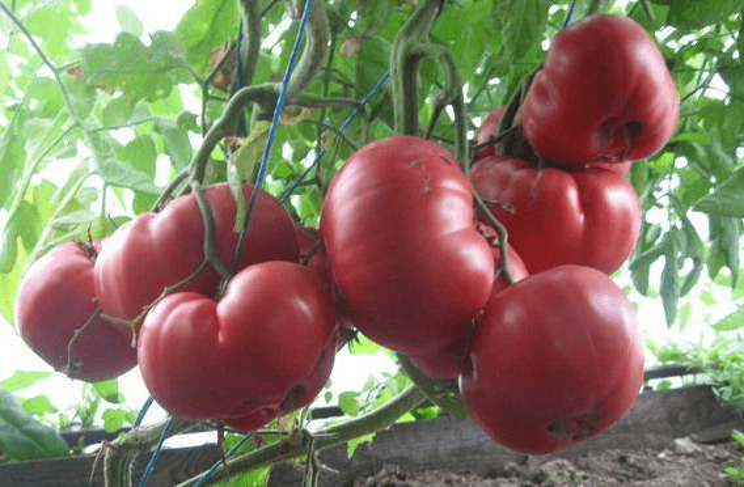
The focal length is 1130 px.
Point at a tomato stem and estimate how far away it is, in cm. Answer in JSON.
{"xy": [501, 234], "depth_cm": 60.7}
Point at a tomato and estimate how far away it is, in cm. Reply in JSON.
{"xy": [405, 244], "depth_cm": 56.5}
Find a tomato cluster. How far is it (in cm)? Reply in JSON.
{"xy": [398, 267], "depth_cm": 56.3}
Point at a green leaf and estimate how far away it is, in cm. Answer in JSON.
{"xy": [134, 66], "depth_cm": 82.1}
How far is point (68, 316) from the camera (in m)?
0.676
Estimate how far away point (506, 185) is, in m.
0.686
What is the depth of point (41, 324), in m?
0.678
